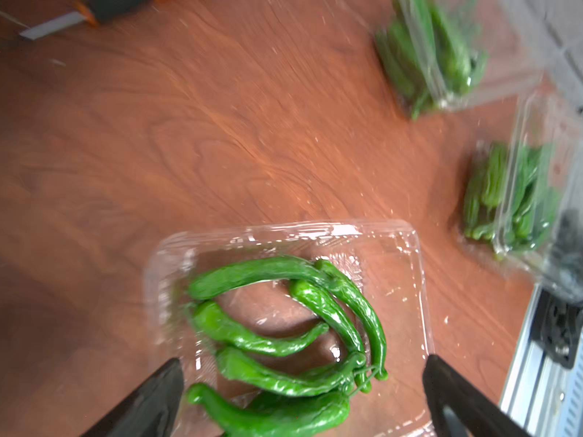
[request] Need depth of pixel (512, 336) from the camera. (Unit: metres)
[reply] 0.263 m
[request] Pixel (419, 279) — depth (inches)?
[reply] 9.2 in
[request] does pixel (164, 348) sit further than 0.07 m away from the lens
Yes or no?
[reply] Yes
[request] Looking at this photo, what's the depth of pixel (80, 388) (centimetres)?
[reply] 15.1 cm
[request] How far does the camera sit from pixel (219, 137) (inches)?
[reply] 7.7 in
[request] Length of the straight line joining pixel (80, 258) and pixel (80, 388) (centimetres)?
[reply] 7.1 cm
